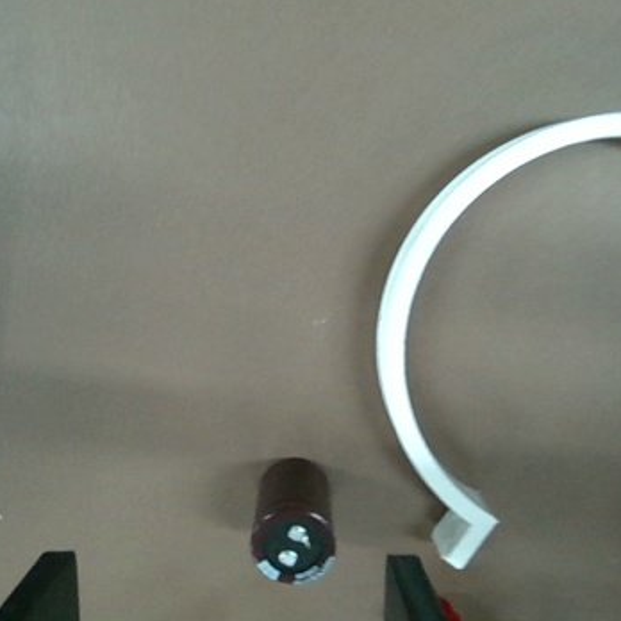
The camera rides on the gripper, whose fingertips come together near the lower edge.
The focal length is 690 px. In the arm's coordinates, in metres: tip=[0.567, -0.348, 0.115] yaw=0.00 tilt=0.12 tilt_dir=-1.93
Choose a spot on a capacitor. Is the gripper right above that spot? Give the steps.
Capacitor: at (293, 534)
Going straight down, the gripper lands at: (260, 439)
Gap right in the image ≈ 0.014 m
Gap up in the image ≈ -0.019 m
Image right, in the arm's axes = (cos(yaw), sin(yaw)) = (cos(0.00), sin(0.00)) = (1.000, 0.000)
Image up, in the arm's axes = (-sin(yaw), cos(yaw)) = (0.000, 1.000)
Move = gap right × image right + gap up × image up = 0.014 × (1.000, 0.000) + (-0.019) × (0.000, 1.000) = (0.014, -0.019) m
Target = tip + move = (0.567, -0.348) + (0.014, -0.019) = (0.581, -0.367) m
Length of the move = √(0.014² + (-0.019)²) = 0.024 m
Lined up (within 0.02 m)? 0.024 ≥ 0.02, so no
